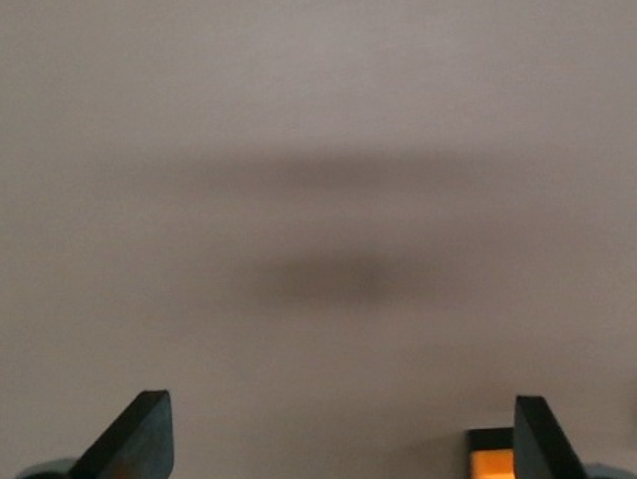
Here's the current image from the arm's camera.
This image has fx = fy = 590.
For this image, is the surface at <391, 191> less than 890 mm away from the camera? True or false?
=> True.
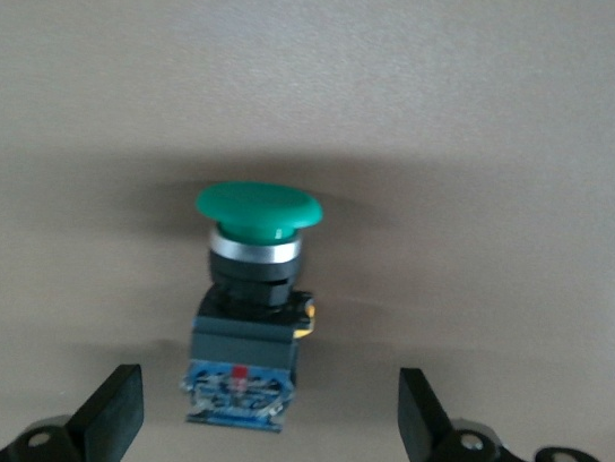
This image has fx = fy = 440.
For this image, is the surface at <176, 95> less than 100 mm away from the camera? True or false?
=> False.
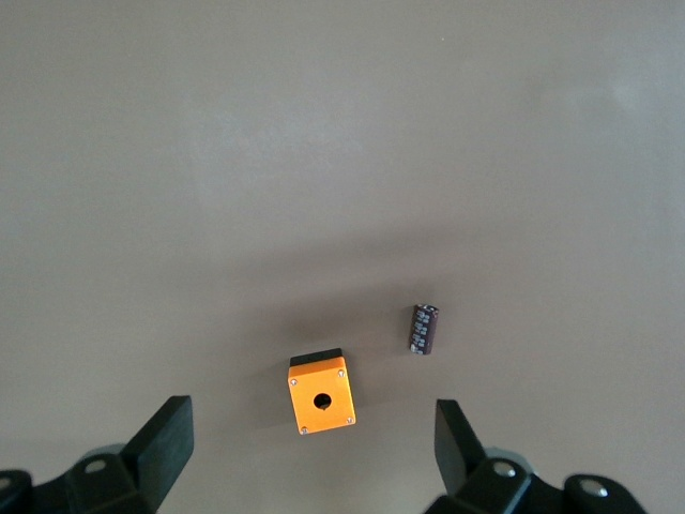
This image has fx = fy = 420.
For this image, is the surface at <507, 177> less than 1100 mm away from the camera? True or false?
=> True.
